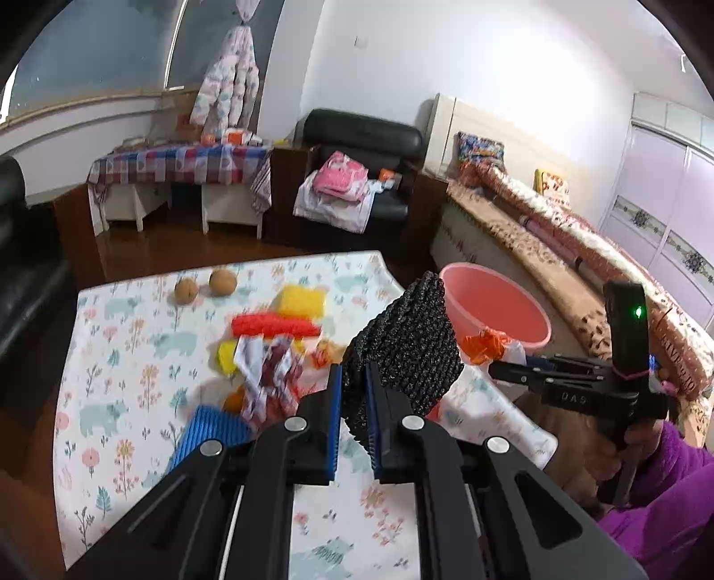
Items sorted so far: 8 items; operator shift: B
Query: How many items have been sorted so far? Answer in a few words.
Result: 8 items
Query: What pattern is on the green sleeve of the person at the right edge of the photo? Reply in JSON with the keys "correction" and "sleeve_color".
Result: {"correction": "The sleeve is not green; it is purple.", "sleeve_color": "purple"}
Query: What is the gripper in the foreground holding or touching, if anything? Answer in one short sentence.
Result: It is holding a black, textured, woven-looking item between its jaws.
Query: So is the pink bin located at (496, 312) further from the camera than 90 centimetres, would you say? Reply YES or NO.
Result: NO
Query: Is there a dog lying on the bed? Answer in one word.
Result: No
